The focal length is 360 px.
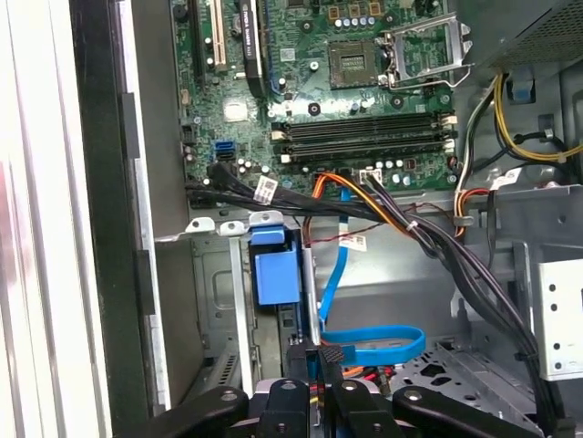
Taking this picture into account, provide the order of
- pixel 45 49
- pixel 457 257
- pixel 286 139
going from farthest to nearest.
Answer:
pixel 45 49 → pixel 286 139 → pixel 457 257

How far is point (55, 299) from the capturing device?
0.347 m

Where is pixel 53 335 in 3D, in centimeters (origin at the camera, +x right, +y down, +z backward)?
(-23.0, 10.9, -34.8)

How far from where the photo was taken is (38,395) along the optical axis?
34.8 cm

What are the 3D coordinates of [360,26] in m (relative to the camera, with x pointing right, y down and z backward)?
(0.064, -0.177, -0.324)

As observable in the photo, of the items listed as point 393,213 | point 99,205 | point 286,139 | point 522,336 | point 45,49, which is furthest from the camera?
point 45,49

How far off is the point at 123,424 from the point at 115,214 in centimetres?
10.0

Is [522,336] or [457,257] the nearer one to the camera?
[522,336]

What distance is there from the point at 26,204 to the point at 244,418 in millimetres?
348

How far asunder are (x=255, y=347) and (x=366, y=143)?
0.667 feet

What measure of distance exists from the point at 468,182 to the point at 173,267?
0.270 meters

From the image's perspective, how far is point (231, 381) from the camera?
26.6 centimetres

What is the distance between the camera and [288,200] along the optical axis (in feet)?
0.851

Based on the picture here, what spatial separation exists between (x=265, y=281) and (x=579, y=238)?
174 mm

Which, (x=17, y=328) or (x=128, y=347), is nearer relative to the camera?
(x=128, y=347)

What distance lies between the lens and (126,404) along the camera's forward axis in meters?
0.171

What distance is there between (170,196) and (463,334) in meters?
0.293

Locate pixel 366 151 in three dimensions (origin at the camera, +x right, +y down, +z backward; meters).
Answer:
(0.066, -0.061, -0.306)

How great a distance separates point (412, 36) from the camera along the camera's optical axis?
324 millimetres

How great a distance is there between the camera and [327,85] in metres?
0.327

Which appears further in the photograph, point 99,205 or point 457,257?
point 457,257

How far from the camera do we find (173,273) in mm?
275

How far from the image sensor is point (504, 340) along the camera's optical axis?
283 millimetres
